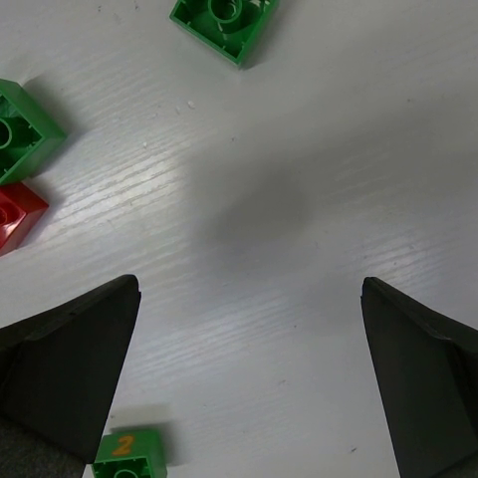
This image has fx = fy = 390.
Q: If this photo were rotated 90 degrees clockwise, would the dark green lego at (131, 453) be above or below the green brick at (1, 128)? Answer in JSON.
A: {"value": "below"}
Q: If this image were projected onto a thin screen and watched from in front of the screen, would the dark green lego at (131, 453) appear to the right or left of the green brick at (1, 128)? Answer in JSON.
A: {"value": "right"}
